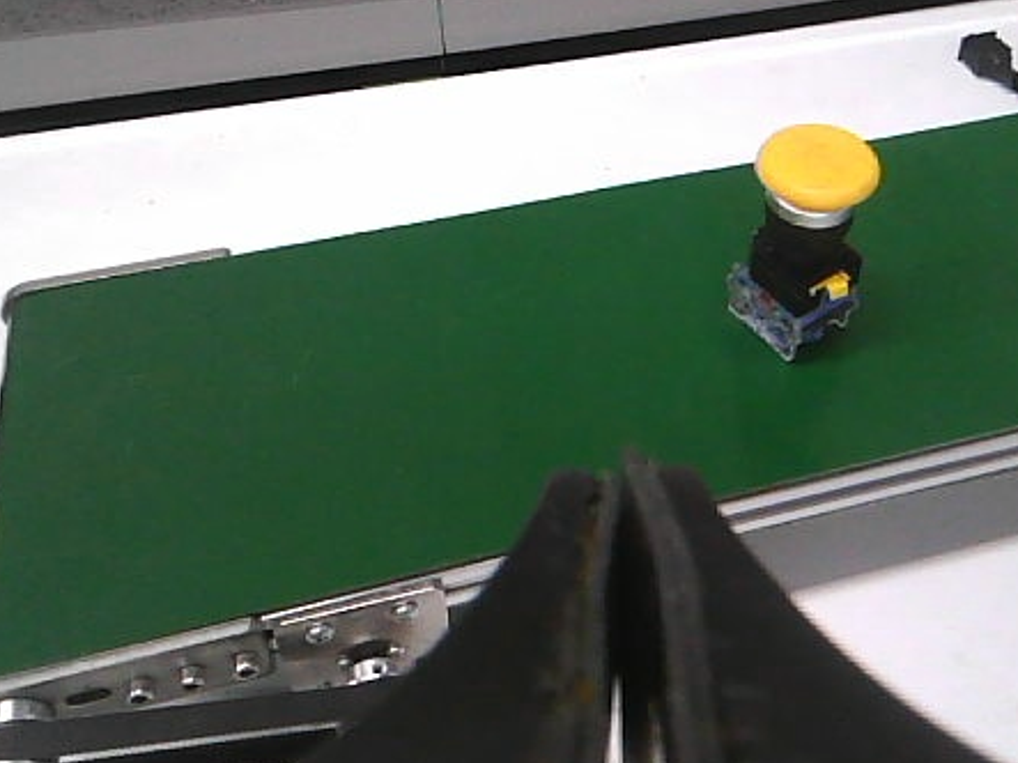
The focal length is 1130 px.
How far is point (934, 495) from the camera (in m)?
0.38
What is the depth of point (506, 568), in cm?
9.1
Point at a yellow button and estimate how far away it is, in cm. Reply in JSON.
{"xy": [823, 168], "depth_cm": 33.7}
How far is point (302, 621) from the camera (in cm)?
32.7
